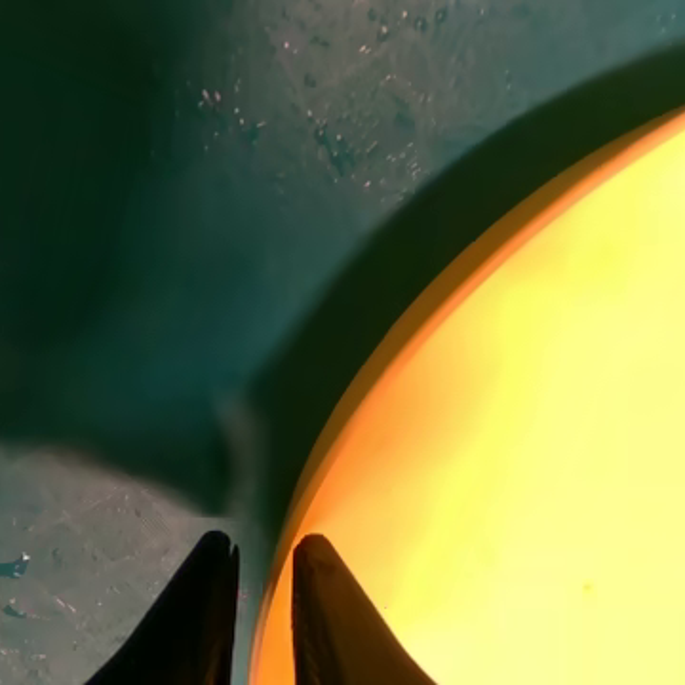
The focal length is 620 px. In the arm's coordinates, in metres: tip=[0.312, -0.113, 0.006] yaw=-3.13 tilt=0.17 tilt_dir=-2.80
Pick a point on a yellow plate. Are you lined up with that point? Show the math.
Yellow plate: at (606, 381)
Going straight down, the gripper lands at: (249, 519)
Error right in the picture ≈ 0.060 m
Error up in the picture ≈ 0.022 m
Picture right, in the arm's axes = (cos(yaw), sin(yaw)) = (cos(-3.13), sin(-3.13)) = (-1.000, -0.012)
Picture up, in the arm's axes = (-sin(yaw), cos(yaw)) = (0.012, -1.000)
Move = error right × picture right + error up × picture up = 0.060 × (-1.000, -0.012) + 0.022 × (0.012, -1.000) = (-0.060, -0.023) m
Target = tip + move = (0.312, -0.113) + (-0.060, -0.023) = (0.252, -0.136) m
Length of the move = √((-0.060)² + (-0.023)²) = 0.064 m
Lined up (within 0.02 m)? 0.064 ≥ 0.02, so no
